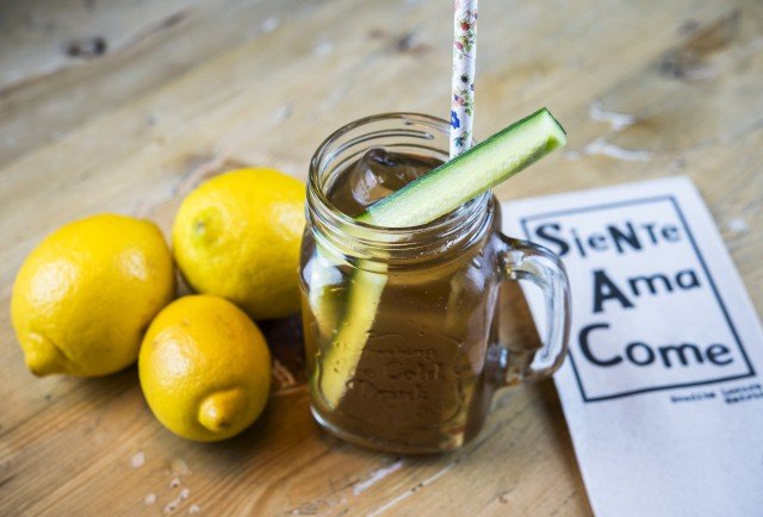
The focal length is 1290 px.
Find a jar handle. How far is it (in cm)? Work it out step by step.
Pixel: (554, 304)
Edge pixels: (534, 244), (541, 378)
Span in the image = √((541 - 534)² + (378 - 244)²) = 134 px
Physical span ≈ 5.4 cm
Distance from the camera = focal length · physical span / span in the image = 1290 · 5.4 / 134 = 52.0 cm
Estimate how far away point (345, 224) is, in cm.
47.8
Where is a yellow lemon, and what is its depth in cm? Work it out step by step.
Pixel: (91, 294)
Edge pixels: (28, 366), (153, 224)
Span in the image = √((153 - 28)² + (366 - 224)²) = 189 px
Physical span ≈ 8.0 cm
Distance from the camera = focal length · physical span / span in the image = 1290 · 8.0 / 189 = 54.6 cm
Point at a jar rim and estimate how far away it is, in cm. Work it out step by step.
Pixel: (386, 234)
Edge pixels: (310, 164), (482, 219)
Span in the image = √((482 - 310)² + (219 - 164)²) = 181 px
Physical span ≈ 6.7 cm
Distance from the camera = focal length · physical span / span in the image = 1290 · 6.7 / 181 = 47.8 cm
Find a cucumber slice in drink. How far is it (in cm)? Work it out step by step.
Pixel: (426, 211)
Edge pixels: (314, 380), (543, 108)
Span in the image = √((543 - 314)² + (380 - 108)²) = 356 px
Physical span ≈ 12.9 cm
Distance from the camera = focal length · physical span / span in the image = 1290 · 12.9 / 356 = 46.7 cm
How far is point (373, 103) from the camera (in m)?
0.703
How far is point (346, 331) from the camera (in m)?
0.512
